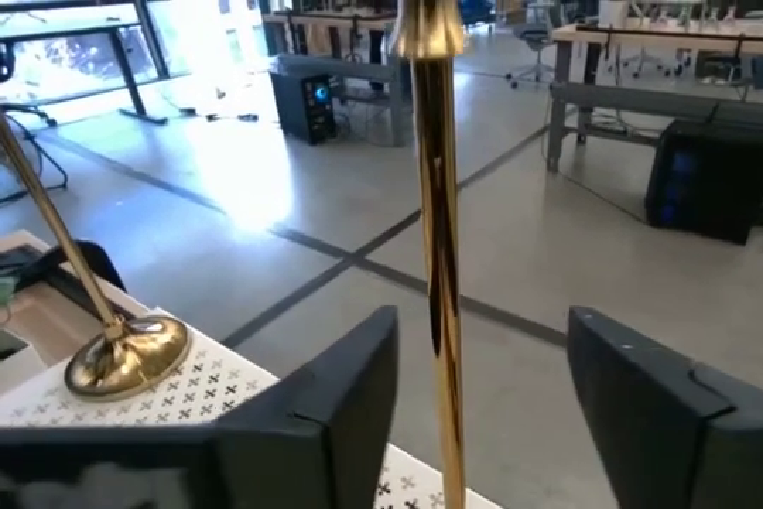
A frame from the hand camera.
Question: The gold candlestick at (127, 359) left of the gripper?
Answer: yes

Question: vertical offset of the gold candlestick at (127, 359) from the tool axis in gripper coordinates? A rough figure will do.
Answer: down: 10 centimetres

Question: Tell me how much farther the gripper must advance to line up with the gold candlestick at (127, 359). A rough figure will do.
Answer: about 13 centimetres

